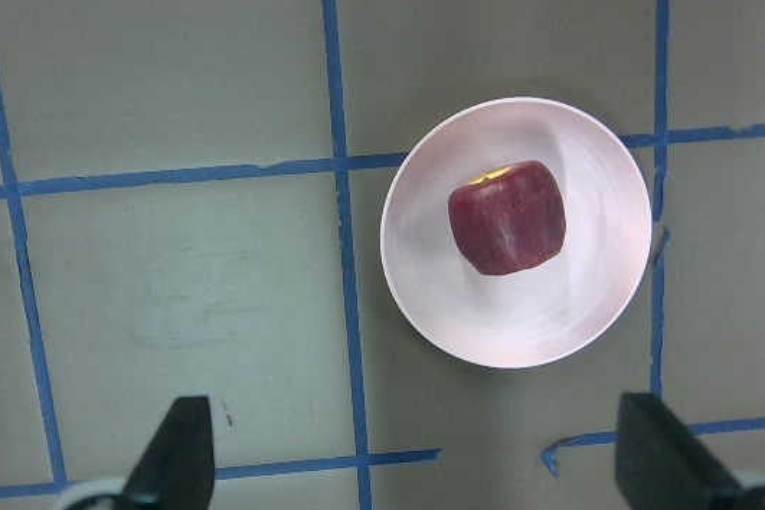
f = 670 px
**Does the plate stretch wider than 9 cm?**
Yes

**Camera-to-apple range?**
About 42.4 cm from the camera.

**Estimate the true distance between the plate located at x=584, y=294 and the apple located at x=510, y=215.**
They're about 12.9 cm apart.

